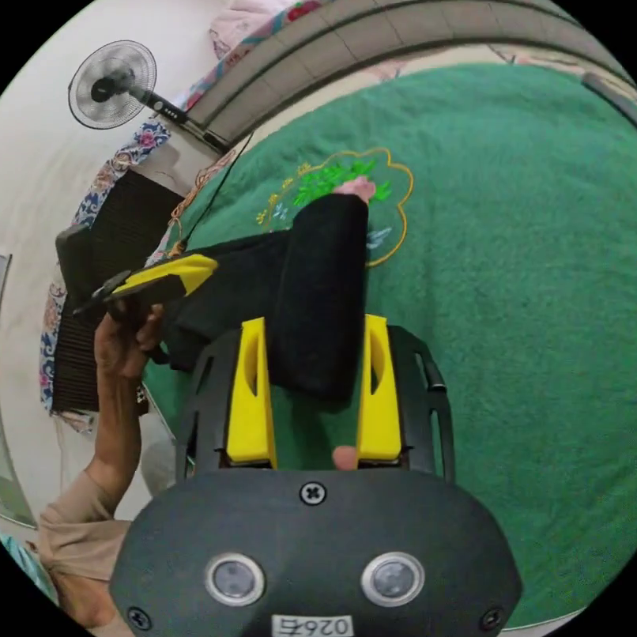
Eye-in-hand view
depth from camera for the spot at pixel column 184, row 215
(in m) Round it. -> 0.74 m
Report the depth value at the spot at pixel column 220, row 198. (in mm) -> 545 mm
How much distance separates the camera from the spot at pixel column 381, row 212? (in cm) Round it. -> 21 cm
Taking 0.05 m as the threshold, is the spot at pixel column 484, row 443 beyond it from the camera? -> Yes
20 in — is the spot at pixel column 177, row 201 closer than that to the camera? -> No
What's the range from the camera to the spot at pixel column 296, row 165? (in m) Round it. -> 0.35 m
